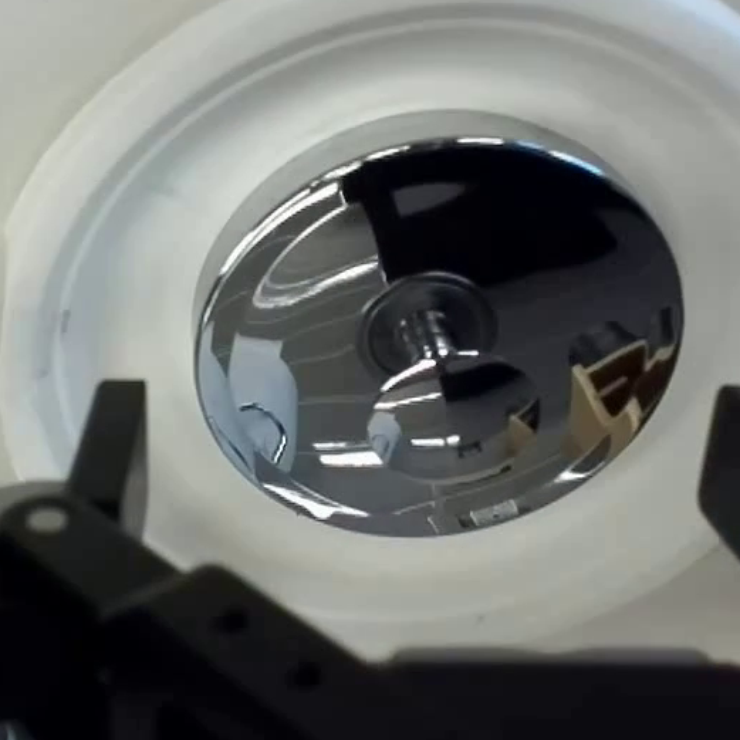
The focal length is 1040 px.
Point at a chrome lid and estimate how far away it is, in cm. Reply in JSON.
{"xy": [442, 314], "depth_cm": 27.8}
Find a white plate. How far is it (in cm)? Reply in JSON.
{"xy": [556, 37], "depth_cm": 23.2}
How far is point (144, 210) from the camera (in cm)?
25.6
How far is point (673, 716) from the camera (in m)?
0.09
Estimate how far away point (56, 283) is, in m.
0.25
